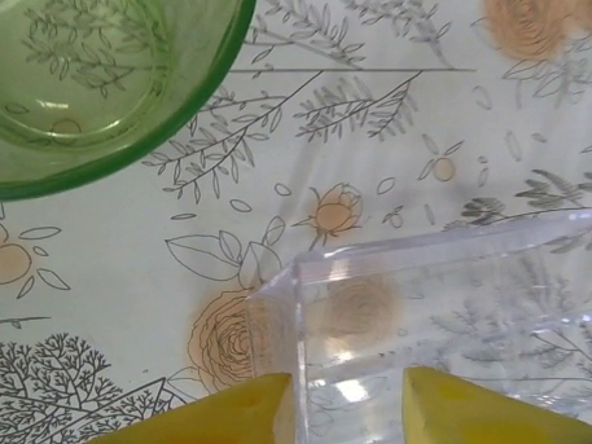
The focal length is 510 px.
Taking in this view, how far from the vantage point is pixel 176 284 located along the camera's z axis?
17.1 cm

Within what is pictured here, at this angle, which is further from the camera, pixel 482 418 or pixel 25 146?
pixel 25 146

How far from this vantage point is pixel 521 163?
0.203 m

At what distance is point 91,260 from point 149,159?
36 mm

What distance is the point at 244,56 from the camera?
171 mm

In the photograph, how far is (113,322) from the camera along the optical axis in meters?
0.167

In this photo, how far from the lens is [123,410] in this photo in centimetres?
16.9

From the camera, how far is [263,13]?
171 millimetres

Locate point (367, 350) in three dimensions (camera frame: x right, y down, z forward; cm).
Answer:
(2.8, 4.9, 19.3)

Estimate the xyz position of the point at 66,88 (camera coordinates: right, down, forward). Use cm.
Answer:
(-6.9, -4.0, 15.7)

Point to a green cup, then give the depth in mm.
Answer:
[65, 29], 156 mm

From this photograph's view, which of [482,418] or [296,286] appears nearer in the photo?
[482,418]

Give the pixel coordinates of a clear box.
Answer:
(478, 289)

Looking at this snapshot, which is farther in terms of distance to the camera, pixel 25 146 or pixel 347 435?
pixel 347 435

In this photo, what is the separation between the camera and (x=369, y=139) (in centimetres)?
18.5

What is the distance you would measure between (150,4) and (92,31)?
0.020 meters

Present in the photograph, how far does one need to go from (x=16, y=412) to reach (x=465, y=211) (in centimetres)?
16.9

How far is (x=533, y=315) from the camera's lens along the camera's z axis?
0.690 ft

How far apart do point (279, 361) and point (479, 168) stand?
108 mm
